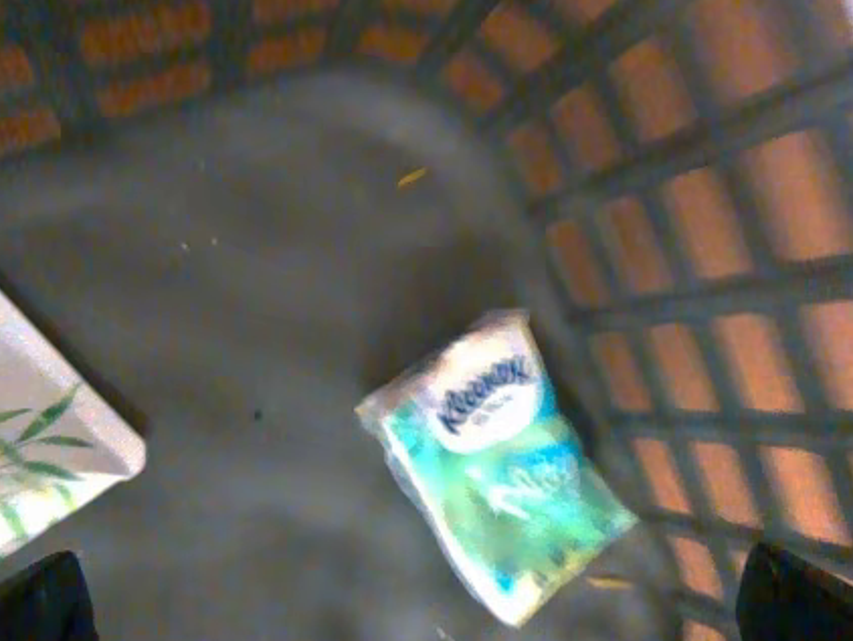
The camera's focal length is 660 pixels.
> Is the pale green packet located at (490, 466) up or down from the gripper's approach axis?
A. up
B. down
B
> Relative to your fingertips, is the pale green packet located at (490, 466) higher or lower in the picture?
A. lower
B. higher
B
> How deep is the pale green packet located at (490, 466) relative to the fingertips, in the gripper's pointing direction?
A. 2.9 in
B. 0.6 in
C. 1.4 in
A
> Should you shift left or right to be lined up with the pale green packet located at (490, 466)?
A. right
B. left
A
